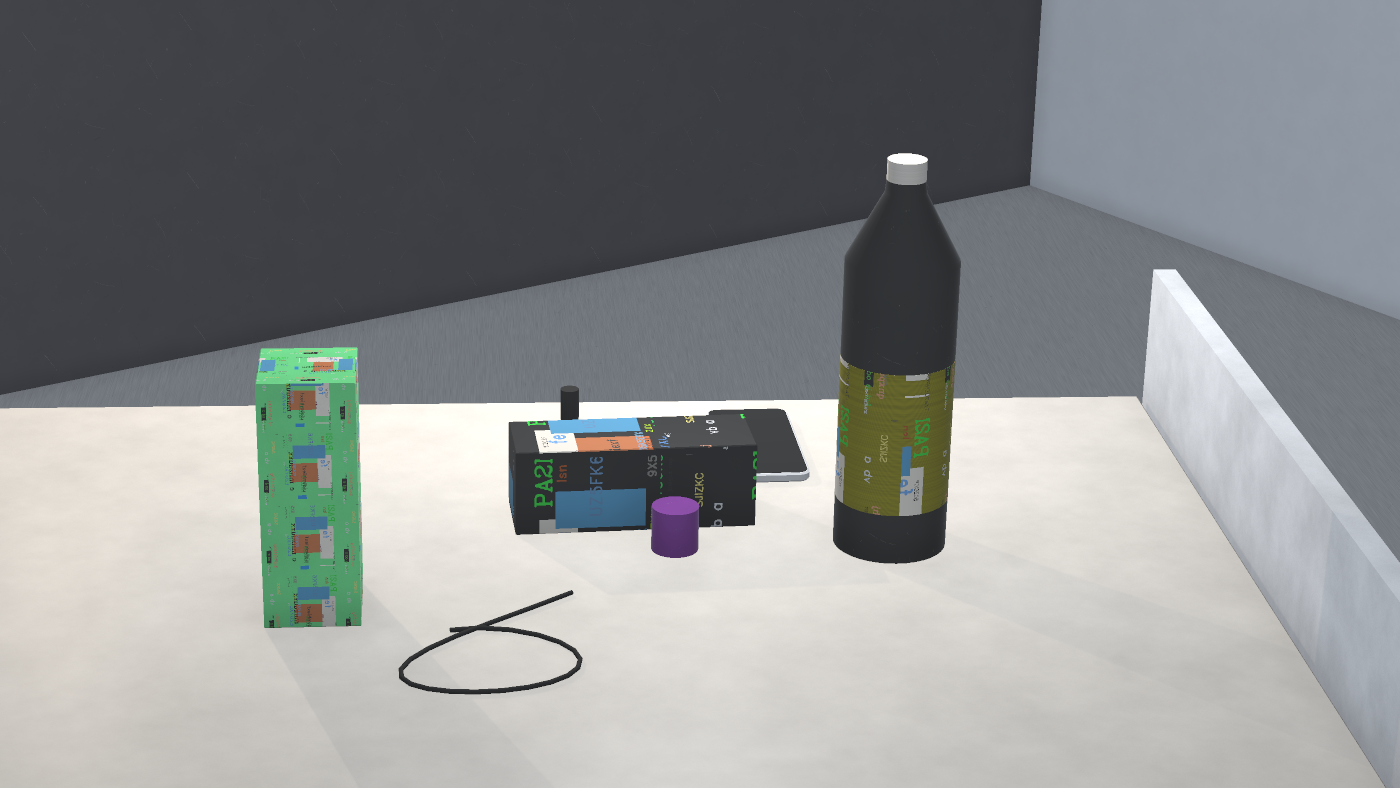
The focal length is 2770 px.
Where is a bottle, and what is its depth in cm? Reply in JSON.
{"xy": [897, 376], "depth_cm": 208.2}
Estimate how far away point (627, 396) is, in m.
4.608
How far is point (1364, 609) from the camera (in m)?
1.889
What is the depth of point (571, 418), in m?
2.399
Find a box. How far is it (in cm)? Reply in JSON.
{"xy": [629, 471], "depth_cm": 216.7}
